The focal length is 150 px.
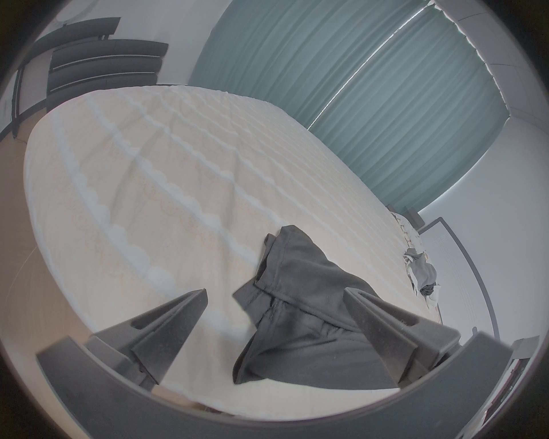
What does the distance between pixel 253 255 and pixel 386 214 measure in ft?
4.02

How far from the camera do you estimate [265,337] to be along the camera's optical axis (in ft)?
0.35

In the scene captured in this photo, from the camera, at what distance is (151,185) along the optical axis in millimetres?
129

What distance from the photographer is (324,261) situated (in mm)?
185

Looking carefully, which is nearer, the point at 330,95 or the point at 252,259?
the point at 252,259

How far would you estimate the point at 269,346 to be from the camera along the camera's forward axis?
102mm

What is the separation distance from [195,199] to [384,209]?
4.493ft

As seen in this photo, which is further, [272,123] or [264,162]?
[272,123]

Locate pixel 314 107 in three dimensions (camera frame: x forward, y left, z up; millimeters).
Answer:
(1228, -408, 1113)

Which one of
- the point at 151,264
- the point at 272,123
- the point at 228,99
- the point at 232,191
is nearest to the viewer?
the point at 151,264

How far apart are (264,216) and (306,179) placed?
0.22 meters

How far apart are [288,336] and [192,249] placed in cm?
12.0

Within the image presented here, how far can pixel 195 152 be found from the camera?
0.644 feet

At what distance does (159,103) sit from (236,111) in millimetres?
261

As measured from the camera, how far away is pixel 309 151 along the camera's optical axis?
605 mm

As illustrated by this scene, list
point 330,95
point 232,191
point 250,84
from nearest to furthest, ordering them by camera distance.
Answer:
point 232,191 → point 330,95 → point 250,84

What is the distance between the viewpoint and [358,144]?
1.30 metres

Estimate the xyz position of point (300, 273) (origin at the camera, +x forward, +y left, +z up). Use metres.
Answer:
(0.154, -0.029, -0.059)

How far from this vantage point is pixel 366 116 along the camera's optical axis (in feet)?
3.65

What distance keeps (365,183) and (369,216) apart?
47.31 inches

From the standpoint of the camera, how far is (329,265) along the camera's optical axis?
182mm

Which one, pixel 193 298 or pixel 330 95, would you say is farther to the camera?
pixel 330 95

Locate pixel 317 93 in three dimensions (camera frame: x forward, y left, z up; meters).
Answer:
(1.135, -0.424, 1.226)
